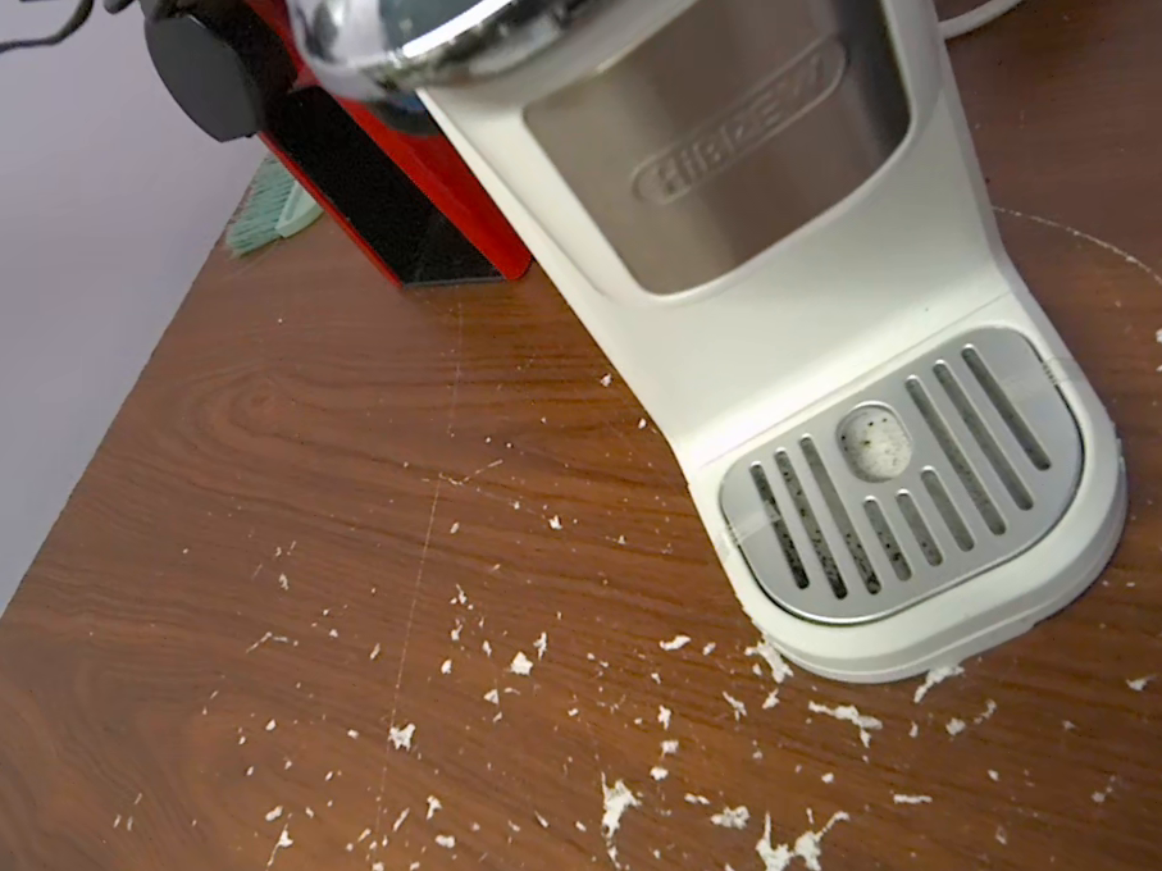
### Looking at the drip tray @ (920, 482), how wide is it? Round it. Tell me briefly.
I'd say 6 cm.

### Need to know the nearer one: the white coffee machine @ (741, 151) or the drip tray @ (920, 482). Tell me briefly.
The closer one is the white coffee machine.

